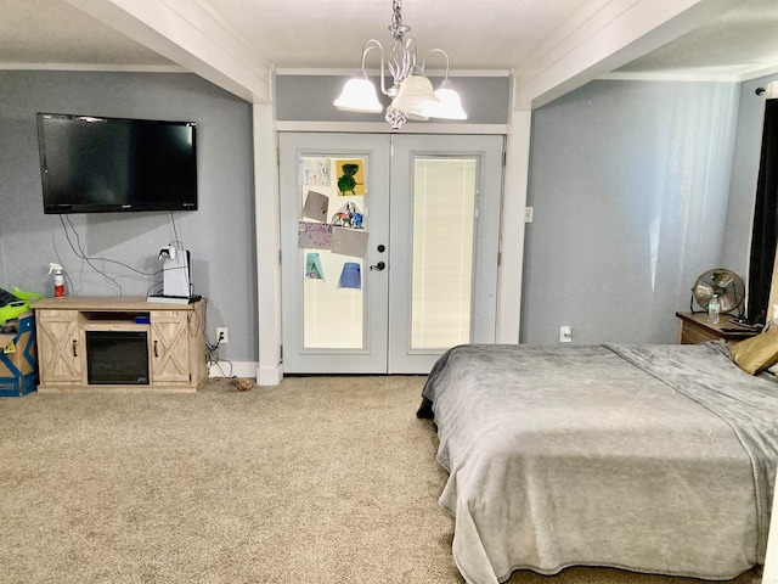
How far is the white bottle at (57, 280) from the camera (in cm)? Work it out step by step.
Edges: (54, 262), (59, 298)
Actual span ~ 27.2 cm
Span in pixels = sqrt((59 - 54)**2 + (298 - 262)**2) = 36 px
Focal length ~ 560 px
Depth = focal length * actual span / span in pixels = 560 * 27.2 / 36 = 423.1 cm
